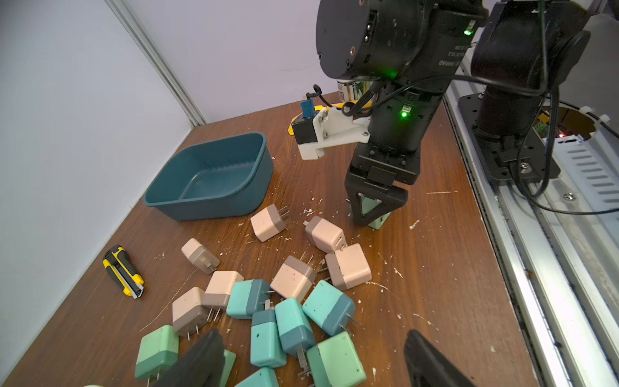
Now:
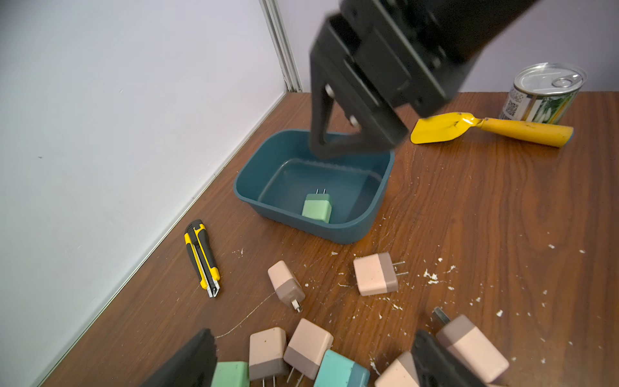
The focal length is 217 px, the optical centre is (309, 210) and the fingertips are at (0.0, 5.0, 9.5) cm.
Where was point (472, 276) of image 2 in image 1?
[332, 200]
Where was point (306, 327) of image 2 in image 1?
[218, 274]
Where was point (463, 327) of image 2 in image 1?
[315, 221]
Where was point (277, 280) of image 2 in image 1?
[189, 252]
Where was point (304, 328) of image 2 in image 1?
[216, 276]
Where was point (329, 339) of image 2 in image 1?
[236, 275]
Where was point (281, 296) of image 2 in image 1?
[194, 261]
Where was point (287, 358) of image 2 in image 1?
[204, 302]
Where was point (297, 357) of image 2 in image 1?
[211, 297]
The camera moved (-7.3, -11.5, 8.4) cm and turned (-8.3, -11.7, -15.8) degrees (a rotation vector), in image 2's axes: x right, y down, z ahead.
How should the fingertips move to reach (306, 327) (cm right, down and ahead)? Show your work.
Match in image 1: (218, 274)
Lens distortion: small
Without the rotation = (218, 274) rotated by (8.3, 11.7, 15.8) degrees = (259, 220)
Disparity in y = 220 - 327 = -107 px
Pixels from centre = 220 - 210 = 10 px
Depth = (focal length * move down - pixels from centre * move ahead) / disparity = (217 * (-11.5) - 10 * 8.4) / (-107) = (-2495.5 - 84) / (-107) = -2579.5 / (-107) = 24.1 cm
Right of the camera: about -0.3 cm
Down from the camera: about 12.1 cm
Offset = (right, down, depth) - fingertips = (-0.3, 12.1, 24.1) - (0.0, 5.0, 9.5) = (-0.3, 7.1, 14.6) cm
Between the fingers? no
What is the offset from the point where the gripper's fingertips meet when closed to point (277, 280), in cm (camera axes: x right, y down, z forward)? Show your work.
Match in image 1: (189, 252)
Lens distortion: small
Without the rotation = (189, 252) rotated by (8.3, 11.7, 15.8) degrees = (240, 193)
Disparity in y = 193 - 280 = -87 px
Pixels from centre = 193 - 210 = -17 px
Depth = (focal length * move down - pixels from centre * move ahead) / disparity = (217 * (-11.5) - (-17) * 8.4) / (-87) = (-2495.5 - (-142.8)) / (-87) = -2352.7 / (-87) = 27.0 cm
Right of the camera: about -4.0 cm
Down from the camera: about 8.1 cm
Offset = (right, down, depth) - fingertips = (-4.0, 8.1, 27.0) - (0.0, 5.0, 9.5) = (-4.0, 3.1, 17.5) cm
Between the fingers? no
